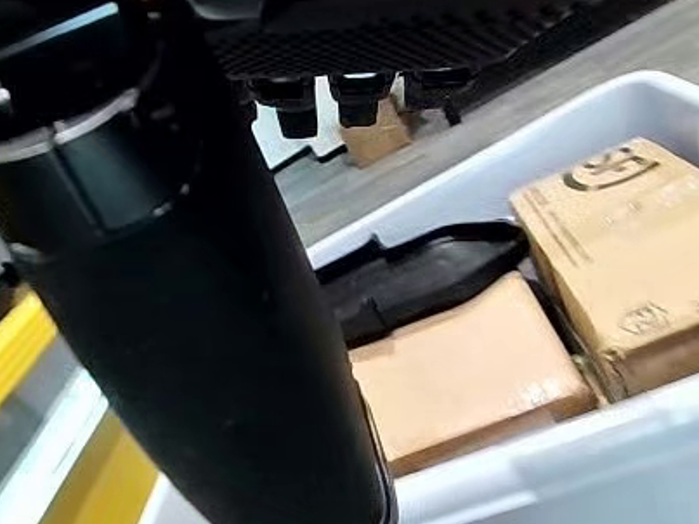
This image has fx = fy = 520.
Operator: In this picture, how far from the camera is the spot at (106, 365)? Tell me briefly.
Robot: 62 millimetres from the camera.
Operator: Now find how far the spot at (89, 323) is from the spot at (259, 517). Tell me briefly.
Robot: roughly 42 millimetres
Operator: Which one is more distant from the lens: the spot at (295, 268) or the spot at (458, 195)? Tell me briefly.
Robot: The spot at (458, 195) is the farther one.
